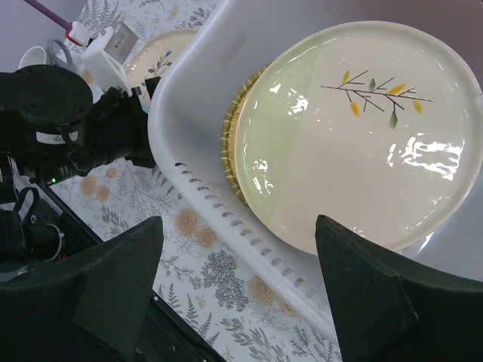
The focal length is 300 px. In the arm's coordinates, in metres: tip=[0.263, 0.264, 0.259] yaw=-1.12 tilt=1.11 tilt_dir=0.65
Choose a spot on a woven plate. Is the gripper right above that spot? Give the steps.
Woven plate: pixel (229, 130)
Where the gripper would land: (295, 232)
Offset right in the image ≈ -0.072 m
Offset up in the image ≈ 0.114 m
Image right, in the arm's axes = (cos(yaw), sin(yaw)) = (cos(-1.12), sin(-1.12)) = (0.436, -0.900)
Image up, in the arm's axes = (-sin(yaw), cos(yaw)) = (0.900, 0.436)
Move = offset right * image right + offset up * image up = -0.072 * (0.436, -0.900) + 0.114 * (0.900, 0.436) = (0.071, 0.115) m
Goal = tip + move = (0.263, 0.264) + (0.071, 0.115) = (0.334, 0.379) m
Length of the move = sqrt(0.071^2 + 0.115^2) = 0.135 m
Lined up (within 0.02 m)? 0.135 >= 0.02, so no
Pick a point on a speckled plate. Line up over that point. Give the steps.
Speckled plate: pixel (359, 130)
Where the gripper would land: (295, 232)
Offset right in the image ≈ 0.062 m
Offset up in the image ≈ 0.088 m
Image right, in the arm's axes = (cos(yaw), sin(yaw)) = (cos(-1.12), sin(-1.12)) = (0.436, -0.900)
Image up, in the arm's axes = (-sin(yaw), cos(yaw)) = (0.900, 0.436)
Move = offset right * image right + offset up * image up = 0.062 * (0.436, -0.900) + 0.088 * (0.900, 0.436) = (0.106, -0.017) m
Goal = tip + move = (0.263, 0.264) + (0.106, -0.017) = (0.369, 0.247) m
Length of the move = sqrt(0.106^2 + (-0.017)^2) = 0.107 m
Already lined up (within 0.02 m)? 0.107 >= 0.02, so no
